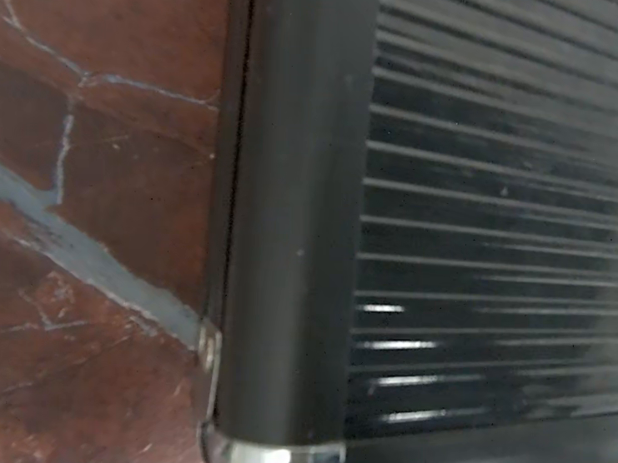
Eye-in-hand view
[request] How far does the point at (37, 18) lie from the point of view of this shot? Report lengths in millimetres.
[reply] The depth is 131 mm.
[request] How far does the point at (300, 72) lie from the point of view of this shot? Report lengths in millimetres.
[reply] The depth is 81 mm.
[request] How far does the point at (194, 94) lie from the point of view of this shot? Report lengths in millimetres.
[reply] The depth is 138 mm.
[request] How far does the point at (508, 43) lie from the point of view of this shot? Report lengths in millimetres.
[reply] The depth is 90 mm.
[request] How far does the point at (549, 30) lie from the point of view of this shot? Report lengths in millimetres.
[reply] The depth is 93 mm.
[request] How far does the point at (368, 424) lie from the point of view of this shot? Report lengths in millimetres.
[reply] The depth is 80 mm.
